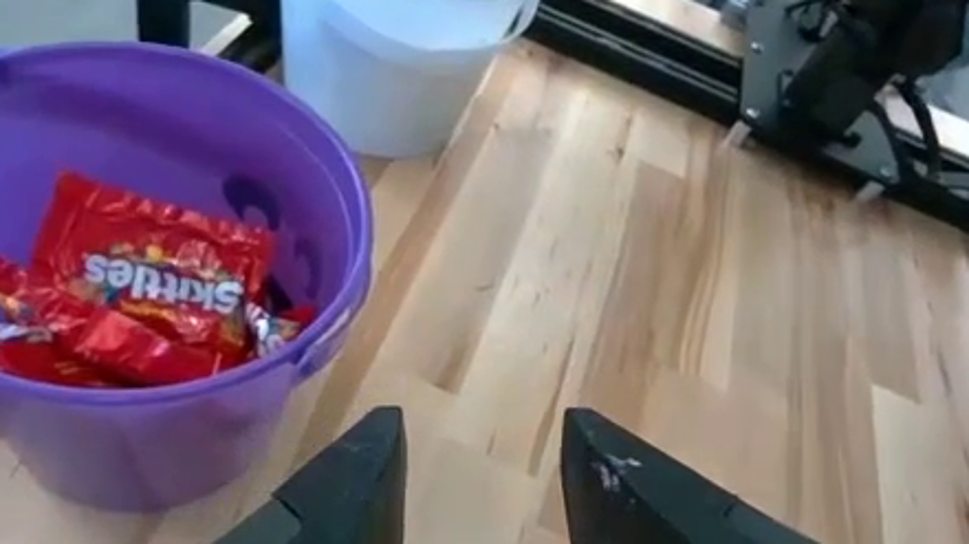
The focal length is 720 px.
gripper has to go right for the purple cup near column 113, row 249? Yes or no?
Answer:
no
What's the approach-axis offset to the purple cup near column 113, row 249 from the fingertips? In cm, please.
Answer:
15.9 centimetres ahead.
